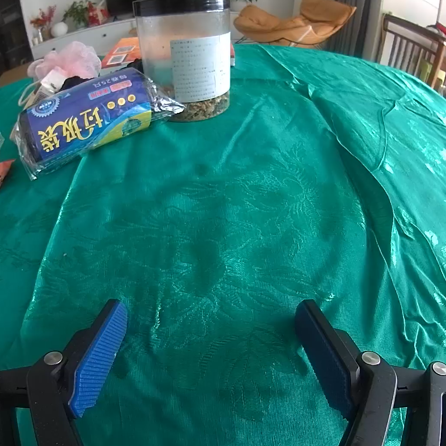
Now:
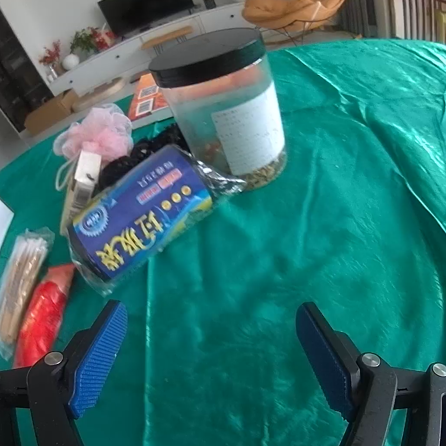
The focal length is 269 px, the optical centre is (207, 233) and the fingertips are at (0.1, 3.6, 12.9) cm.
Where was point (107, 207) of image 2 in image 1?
[61, 98]
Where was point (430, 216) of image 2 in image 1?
[356, 161]
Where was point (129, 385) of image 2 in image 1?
[27, 261]
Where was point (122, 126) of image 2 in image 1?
[92, 65]
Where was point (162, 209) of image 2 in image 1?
[106, 108]
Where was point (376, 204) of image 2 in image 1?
[304, 146]
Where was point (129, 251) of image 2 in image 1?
[66, 137]
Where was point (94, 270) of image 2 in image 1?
[31, 148]
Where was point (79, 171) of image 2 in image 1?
[46, 80]
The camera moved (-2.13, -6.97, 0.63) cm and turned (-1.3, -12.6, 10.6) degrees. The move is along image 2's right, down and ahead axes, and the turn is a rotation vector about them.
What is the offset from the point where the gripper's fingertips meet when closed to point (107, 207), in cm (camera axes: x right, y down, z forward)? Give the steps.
Match in image 1: (61, 98)
Lens distortion: too large to triangulate
Depth by eye ≈ 17.5 cm
Right of the camera ≈ -6.8 cm
Down from the camera ≈ -1.8 cm
Offset = (right, down, depth) − fingertips = (-6.8, -1.8, 17.5) − (0.1, 3.6, 12.9) = (-6.9, -5.4, 4.6) cm
Would the fingertips close on that exact spot? no
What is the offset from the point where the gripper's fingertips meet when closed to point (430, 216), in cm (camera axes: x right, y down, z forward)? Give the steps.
Match in image 1: (356, 161)
Lens distortion: too large to triangulate
Depth by eye ≈ 14.0 cm
Right of the camera ≈ 15.7 cm
Down from the camera ≈ -1.2 cm
Offset = (right, down, depth) − fingertips = (15.7, -1.2, 14.0) − (0.1, 3.6, 12.9) = (15.6, -4.8, 1.1) cm
Would the fingertips close on that exact spot? no
